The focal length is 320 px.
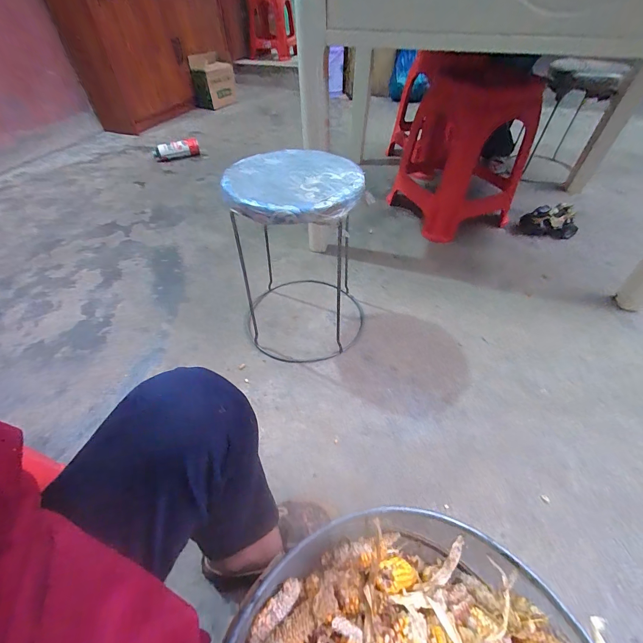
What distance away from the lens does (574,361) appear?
887mm

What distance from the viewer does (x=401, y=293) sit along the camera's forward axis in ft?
3.624

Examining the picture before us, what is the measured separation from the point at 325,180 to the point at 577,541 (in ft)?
2.801

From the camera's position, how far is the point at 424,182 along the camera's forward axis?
59.56 inches

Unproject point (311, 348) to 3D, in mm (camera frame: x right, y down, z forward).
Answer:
(-29, 76, 895)

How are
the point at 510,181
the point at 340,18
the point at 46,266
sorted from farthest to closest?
the point at 510,181
the point at 46,266
the point at 340,18

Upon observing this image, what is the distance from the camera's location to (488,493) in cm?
65.8

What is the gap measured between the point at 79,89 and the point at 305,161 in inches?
90.73

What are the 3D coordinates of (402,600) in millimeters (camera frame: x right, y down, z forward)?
(100, 350, 399)

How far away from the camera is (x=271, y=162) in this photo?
70.5cm

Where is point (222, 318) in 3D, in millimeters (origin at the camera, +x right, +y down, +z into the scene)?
(-304, -8, 969)

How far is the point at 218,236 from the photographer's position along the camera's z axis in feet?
4.140

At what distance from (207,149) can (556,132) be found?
75.54 inches

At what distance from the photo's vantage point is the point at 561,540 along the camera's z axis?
606 millimetres

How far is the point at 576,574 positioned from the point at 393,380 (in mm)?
472

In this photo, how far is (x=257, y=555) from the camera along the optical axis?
0.489m

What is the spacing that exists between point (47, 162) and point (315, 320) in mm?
1951

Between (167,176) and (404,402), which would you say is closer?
(404,402)

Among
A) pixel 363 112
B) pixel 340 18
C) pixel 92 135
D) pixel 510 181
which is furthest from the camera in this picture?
pixel 92 135

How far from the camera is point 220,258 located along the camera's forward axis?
1.183 metres

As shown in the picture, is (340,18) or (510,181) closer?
(340,18)

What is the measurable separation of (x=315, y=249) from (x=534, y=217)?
85.1 centimetres
